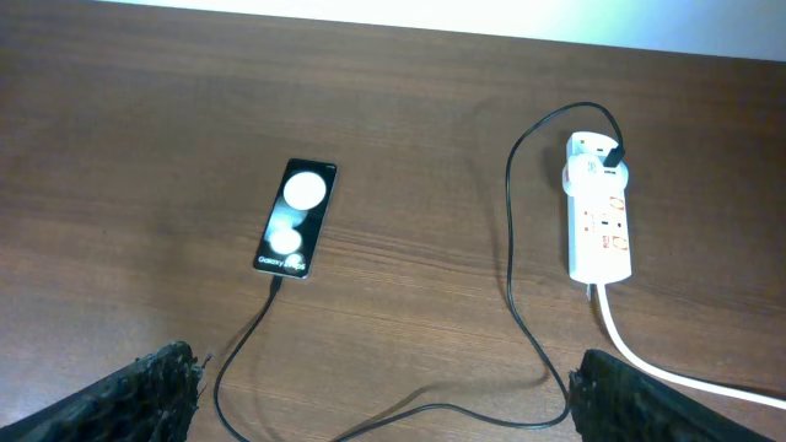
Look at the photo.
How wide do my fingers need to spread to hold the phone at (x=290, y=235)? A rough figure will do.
7 cm.
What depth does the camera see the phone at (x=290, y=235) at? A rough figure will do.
51 cm.
